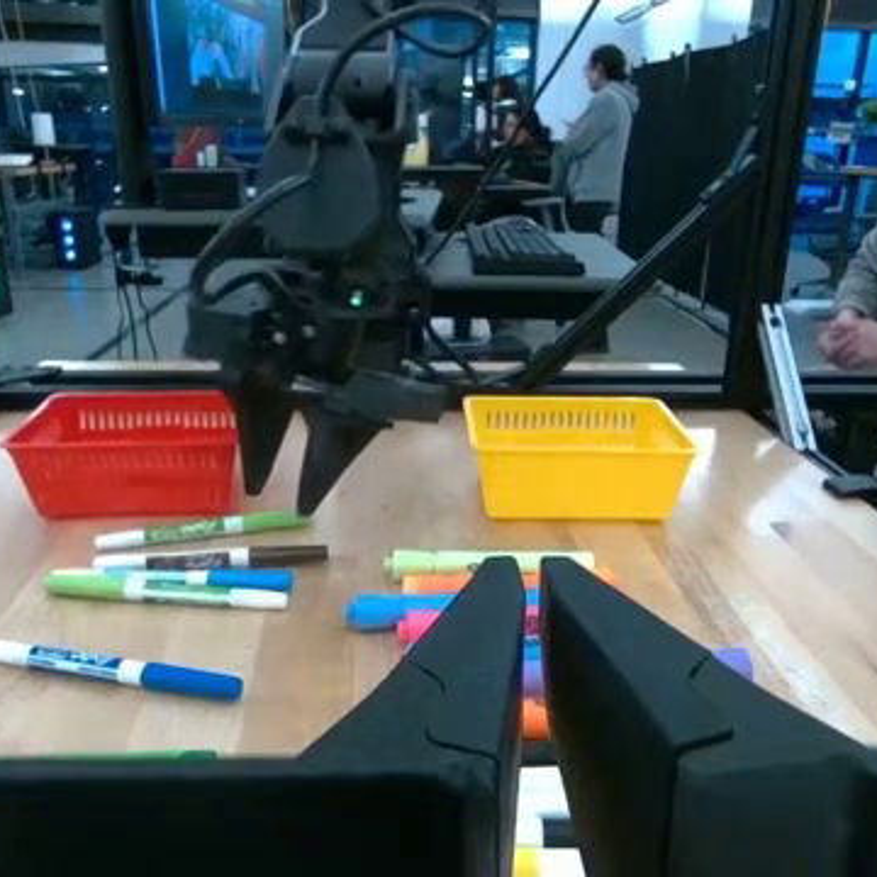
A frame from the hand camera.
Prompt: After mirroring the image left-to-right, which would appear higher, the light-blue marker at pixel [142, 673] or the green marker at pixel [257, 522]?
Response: the green marker

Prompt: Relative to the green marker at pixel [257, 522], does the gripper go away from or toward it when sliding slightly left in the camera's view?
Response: toward

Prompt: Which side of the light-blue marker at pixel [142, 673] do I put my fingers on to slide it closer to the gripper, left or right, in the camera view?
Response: left

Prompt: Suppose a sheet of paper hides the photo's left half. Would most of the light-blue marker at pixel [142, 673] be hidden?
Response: yes

